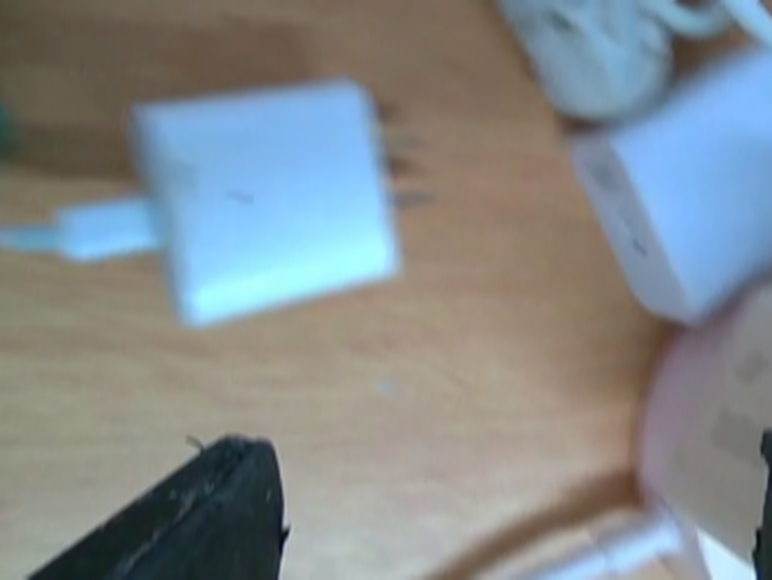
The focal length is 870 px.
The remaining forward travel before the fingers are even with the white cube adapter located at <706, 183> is 111 millimetres.
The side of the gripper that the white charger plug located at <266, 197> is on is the left.
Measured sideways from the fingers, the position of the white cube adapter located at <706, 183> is 43 millimetres to the right.
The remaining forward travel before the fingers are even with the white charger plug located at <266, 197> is 73 millimetres.
